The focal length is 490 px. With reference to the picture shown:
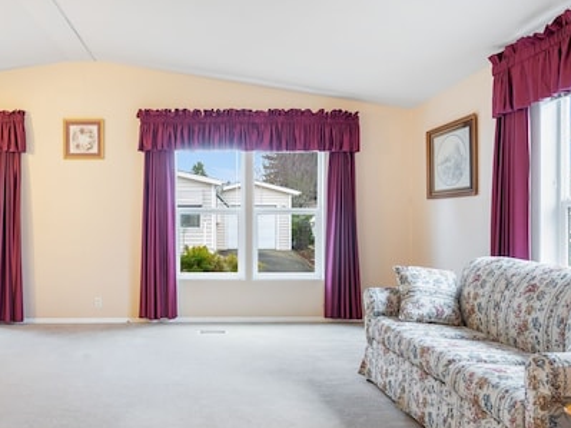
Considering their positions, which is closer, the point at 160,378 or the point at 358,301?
the point at 160,378

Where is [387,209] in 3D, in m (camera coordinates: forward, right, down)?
(5.60, 1.08, -0.04)

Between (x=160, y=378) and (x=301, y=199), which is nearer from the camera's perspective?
(x=160, y=378)

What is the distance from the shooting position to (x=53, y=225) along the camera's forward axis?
196 inches

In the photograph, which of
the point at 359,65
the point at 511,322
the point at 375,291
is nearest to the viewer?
the point at 511,322

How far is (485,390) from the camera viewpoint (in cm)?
221

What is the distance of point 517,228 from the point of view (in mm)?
3703

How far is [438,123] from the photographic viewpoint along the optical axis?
5030 millimetres

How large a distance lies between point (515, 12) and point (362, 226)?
2.73 metres

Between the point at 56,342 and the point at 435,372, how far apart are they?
3211 millimetres

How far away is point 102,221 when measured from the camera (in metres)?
5.07

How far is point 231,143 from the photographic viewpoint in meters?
5.19

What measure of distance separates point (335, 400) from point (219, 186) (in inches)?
115

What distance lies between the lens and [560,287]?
9.12 ft

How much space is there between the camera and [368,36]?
3.82 metres

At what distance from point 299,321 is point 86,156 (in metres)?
2.89

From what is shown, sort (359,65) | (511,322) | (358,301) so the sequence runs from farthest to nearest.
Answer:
(358,301) → (359,65) → (511,322)

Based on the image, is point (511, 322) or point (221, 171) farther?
point (221, 171)

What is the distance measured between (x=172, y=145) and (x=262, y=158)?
101 centimetres

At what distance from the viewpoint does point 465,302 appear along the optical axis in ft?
11.3

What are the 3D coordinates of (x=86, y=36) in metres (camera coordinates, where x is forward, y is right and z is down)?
(4.27, -1.79, -1.60)

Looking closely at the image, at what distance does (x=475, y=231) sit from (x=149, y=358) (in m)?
2.90

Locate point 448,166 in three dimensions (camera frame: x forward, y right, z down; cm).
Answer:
(482, 148, -43)
